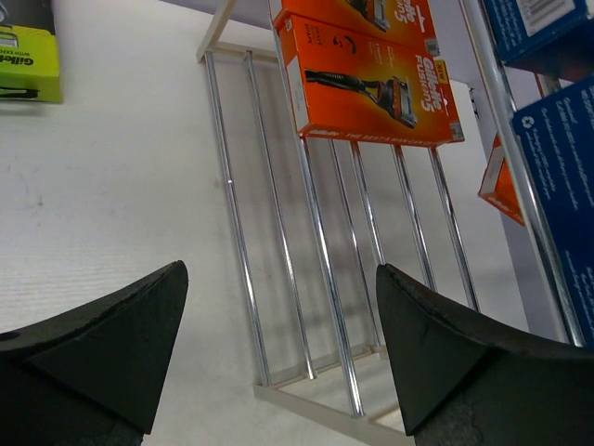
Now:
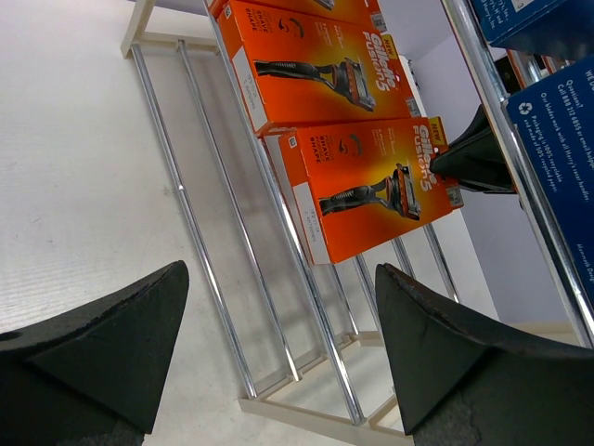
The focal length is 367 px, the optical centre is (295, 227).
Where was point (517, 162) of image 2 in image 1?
[518, 171]
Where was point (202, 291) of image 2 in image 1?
[235, 278]
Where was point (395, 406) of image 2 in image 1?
[398, 408]
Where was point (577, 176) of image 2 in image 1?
[569, 186]
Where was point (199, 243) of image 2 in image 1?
[238, 234]
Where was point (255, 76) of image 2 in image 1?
[304, 82]
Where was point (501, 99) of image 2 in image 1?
[510, 113]
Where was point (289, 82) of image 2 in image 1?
[334, 91]
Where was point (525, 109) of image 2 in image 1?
[528, 122]
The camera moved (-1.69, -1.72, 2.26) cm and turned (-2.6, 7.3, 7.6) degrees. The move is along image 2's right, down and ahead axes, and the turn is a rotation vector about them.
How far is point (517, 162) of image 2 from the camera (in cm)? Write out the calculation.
Match in image 1: (518, 171)
Lens distortion: small
Without the rotation = (518, 171) rotated by (2.6, -7.3, -7.6) degrees = (450, 133)
Disparity in x = 450 − 517 = -67 px
Pixels from centre = 450 − 295 = 155 px
Depth = (focal length × move right − pixels from centre × move ahead) ÷ disparity = (367 × (-1.69) − 155 × 2.26) ÷ (-67) = (-620.23 − 350.3) ÷ (-67) = -970.53 ÷ (-67) = 14.5 cm
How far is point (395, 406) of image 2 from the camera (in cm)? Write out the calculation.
Match in image 1: (398, 408)
Lens distortion: small
Without the rotation = (398, 408) rotated by (2.6, -7.3, -7.6) degrees = (368, 371)
Disparity in y = 371 − 406 = -35 px
Pixels from centre = 371 − 227 = 144 px
Depth = (focal length × move down − pixels from centre × move ahead) ÷ disparity = (367 × (-1.72) − 144 × 2.26) ÷ (-35) = (-631.24 − 325.44) ÷ (-35) = -956.68 ÷ (-35) = 27.3 cm
